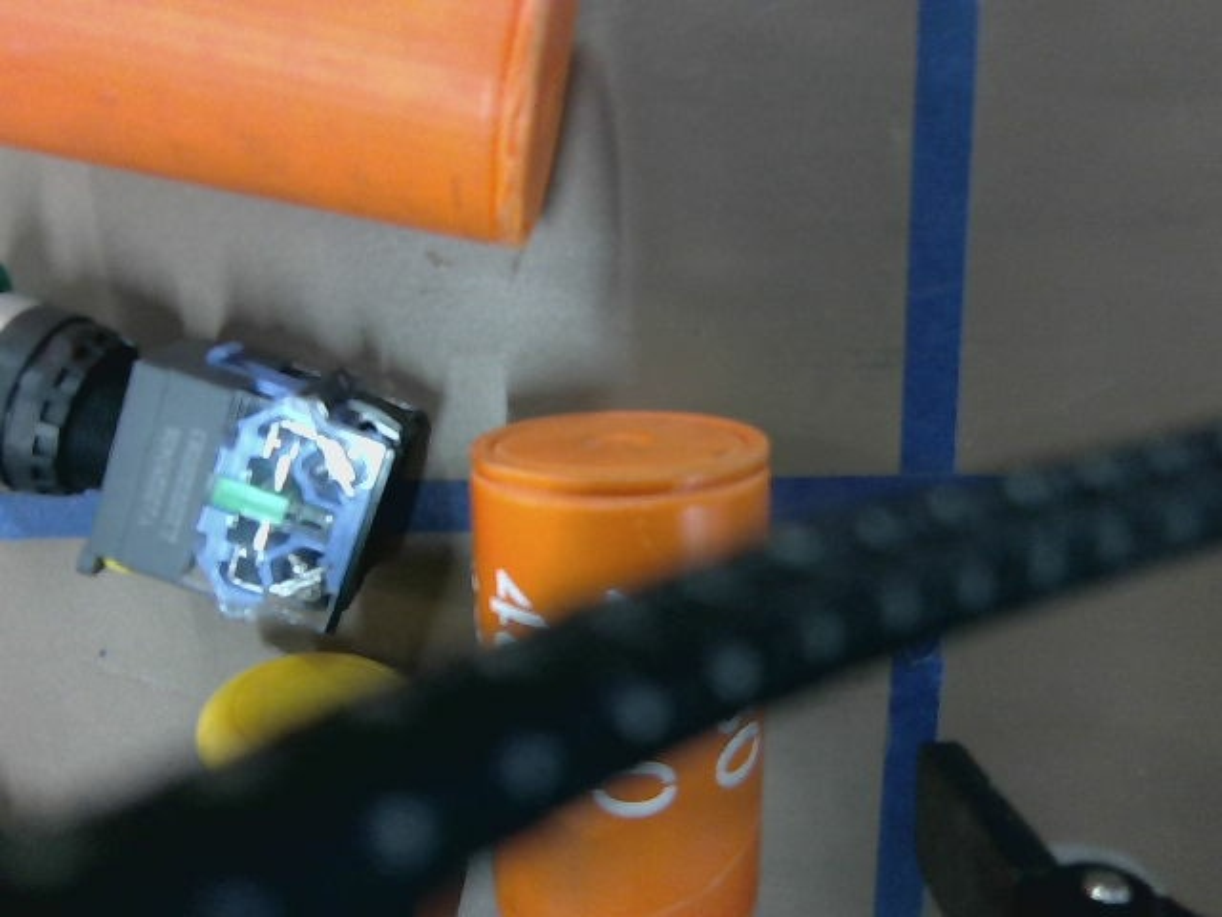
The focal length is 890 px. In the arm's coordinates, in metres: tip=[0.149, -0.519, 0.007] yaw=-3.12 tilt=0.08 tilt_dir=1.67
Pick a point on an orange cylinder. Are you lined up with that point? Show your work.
Orange cylinder: at (592, 505)
Where the gripper would land: (684, 779)
Error right in the image: about -0.014 m
Error up in the image: about 0.059 m
Image right, in the arm's axes = (cos(yaw), sin(yaw)) = (cos(-3.12), sin(-3.12)) = (-1.000, -0.022)
Image up, in the arm's axes = (-sin(yaw), cos(yaw)) = (0.022, -1.000)
Move = error right * image right + error up * image up = -0.014 * (-1.000, -0.022) + 0.059 * (0.022, -1.000) = (0.015, -0.059) m
Target = tip + move = (0.149, -0.519) + (0.015, -0.059) = (0.164, -0.578) m
Length of the move = sqrt(0.015^2 + (-0.059)^2) = 0.061 m
Lined up (within 0.02 m)? 0.061 >= 0.02, so no
